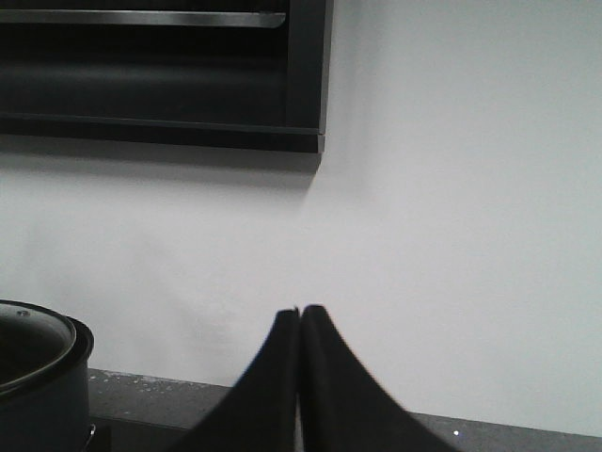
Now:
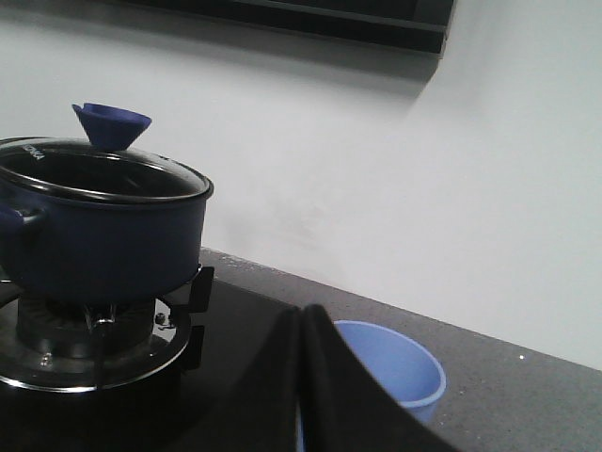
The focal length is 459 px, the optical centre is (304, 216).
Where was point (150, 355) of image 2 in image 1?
out of view
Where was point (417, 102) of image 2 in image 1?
[309, 192]
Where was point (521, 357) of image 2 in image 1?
[456, 433]
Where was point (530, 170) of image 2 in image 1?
[426, 244]
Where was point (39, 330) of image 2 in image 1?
out of view
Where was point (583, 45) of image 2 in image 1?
[450, 123]
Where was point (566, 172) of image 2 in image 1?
[460, 241]
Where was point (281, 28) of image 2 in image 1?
[157, 142]
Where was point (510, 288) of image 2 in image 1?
[432, 361]
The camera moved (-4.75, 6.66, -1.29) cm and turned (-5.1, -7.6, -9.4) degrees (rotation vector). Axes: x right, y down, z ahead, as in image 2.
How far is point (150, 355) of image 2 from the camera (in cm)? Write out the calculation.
Same point in image 1: out of view, so can't triangulate
Estimated depth ≈ 38.0 cm
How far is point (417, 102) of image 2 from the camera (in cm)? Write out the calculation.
Same point in image 1: (309, 192)
Lens distortion: small
Corrected for the turn = (309, 192) rotated by (5.1, 7.6, 9.4) degrees = (378, 157)
Parallax in y = 157 − 102 = 55 px
Pixels from centre = 157 − 216 = -59 px
Depth = (focal length × move down − pixels from centre × move ahead) ÷ parallax = (459 × 6.66 − (-59) × (-1.29)) ÷ 55 = (3056.94 − 76.11) ÷ 55 = 2980.83 ÷ 55 = 54.2 cm
